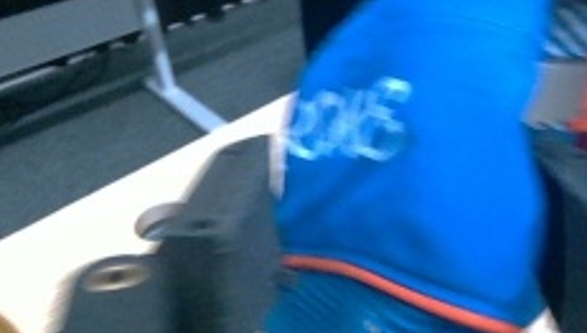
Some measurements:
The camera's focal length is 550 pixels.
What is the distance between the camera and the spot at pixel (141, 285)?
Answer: About 0.071 meters.
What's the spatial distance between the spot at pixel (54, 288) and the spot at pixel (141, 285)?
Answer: About 0.413 meters.
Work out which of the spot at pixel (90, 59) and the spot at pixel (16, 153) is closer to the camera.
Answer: The spot at pixel (16, 153).
